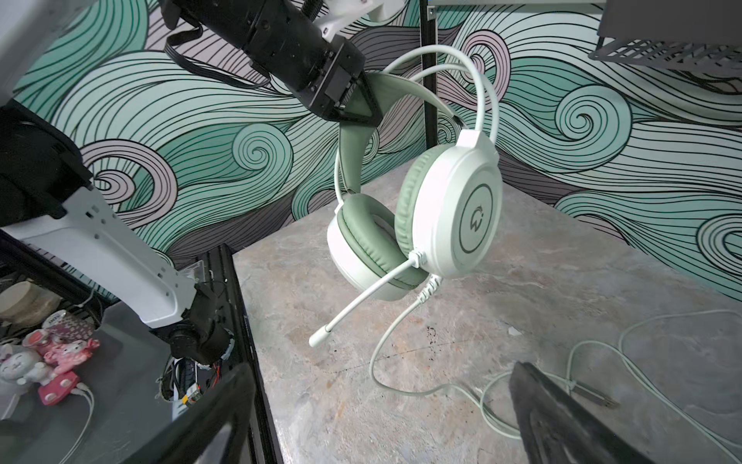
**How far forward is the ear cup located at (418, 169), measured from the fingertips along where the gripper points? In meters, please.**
0.146 meters.

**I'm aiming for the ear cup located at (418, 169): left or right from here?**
Right.

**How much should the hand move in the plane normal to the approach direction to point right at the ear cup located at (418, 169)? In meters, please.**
0.033 meters right / 0.032 meters up.

